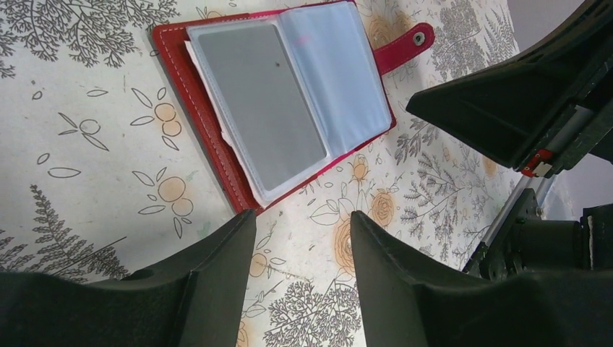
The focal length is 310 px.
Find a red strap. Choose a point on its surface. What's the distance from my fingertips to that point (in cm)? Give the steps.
Where the fingertips would meet: pixel (303, 216), depth ~ 14.9 cm
Red strap: pixel (401, 50), depth ~ 25.2 cm
Forward = object depth - fingertip depth = 25.2 - 14.9 = 10.3 cm
Right of the fingertips ~ 7.8 cm
Down from the fingertips ~ -12.2 cm
Total distance = sqrt(forward**2 + right**2 + down**2) = sqrt(10.3**2 + 7.8**2 + (-12.2)**2) = 17.8 cm
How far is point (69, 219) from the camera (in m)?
0.121
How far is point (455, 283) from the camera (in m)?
0.065
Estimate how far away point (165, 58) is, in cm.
14.5
